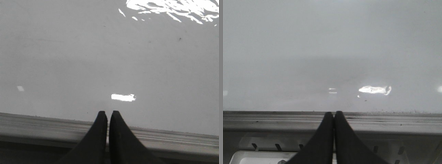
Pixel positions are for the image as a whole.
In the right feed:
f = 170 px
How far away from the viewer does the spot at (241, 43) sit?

roughly 17.9 cm

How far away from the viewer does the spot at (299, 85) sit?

roughly 17.4 cm

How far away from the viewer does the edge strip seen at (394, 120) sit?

roughly 16.5 cm

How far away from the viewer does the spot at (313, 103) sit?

roughly 17.3 cm

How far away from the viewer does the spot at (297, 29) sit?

roughly 17.5 cm

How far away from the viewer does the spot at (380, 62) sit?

roughly 16.8 cm

